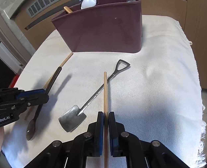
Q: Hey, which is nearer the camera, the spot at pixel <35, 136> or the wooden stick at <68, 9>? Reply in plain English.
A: Looks like the spot at pixel <35, 136>.
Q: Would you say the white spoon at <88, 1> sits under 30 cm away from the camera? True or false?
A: True
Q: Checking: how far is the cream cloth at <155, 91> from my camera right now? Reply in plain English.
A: Around 13.1 cm.
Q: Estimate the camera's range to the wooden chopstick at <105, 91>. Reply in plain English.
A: Looks like 14.9 cm.
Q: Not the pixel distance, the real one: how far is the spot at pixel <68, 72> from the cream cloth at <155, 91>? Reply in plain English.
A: Best guess: 17.7 cm.
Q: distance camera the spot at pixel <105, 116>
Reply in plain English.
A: 12.3 cm from the camera.
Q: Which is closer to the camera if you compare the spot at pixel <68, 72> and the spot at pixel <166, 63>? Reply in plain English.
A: The spot at pixel <166, 63> is in front.
